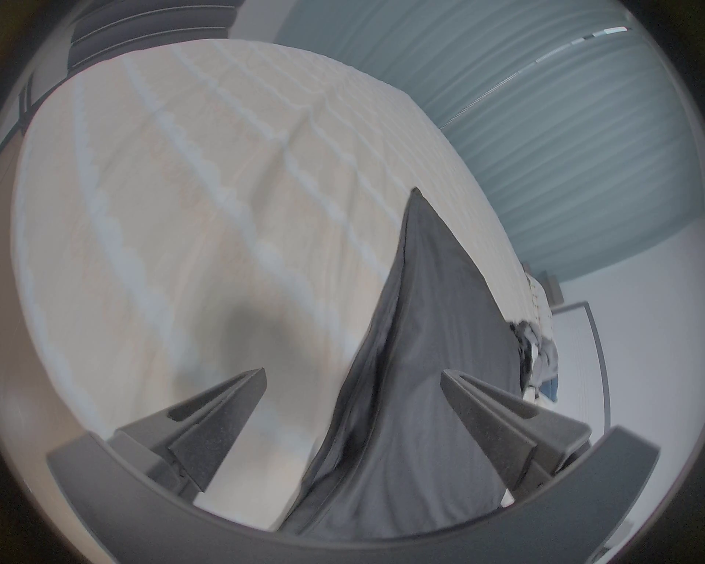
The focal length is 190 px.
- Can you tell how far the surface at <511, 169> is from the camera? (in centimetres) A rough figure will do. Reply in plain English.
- The depth of the surface at <511, 169> is 97 centimetres.
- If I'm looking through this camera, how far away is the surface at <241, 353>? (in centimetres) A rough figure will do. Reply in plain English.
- The distance from the camera to the surface at <241, 353> is 9 centimetres.
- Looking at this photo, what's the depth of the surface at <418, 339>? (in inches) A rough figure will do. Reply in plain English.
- Relative to the camera, the surface at <418, 339> sits at a depth of 7 inches.
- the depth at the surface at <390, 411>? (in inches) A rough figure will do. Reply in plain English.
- The camera sees the surface at <390, 411> at a depth of 5 inches.
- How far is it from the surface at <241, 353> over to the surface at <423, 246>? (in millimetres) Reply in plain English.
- In the real scene, the surface at <241, 353> and the surface at <423, 246> are separated by 220 millimetres, point to point.
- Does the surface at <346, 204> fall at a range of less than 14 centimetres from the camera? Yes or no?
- No.
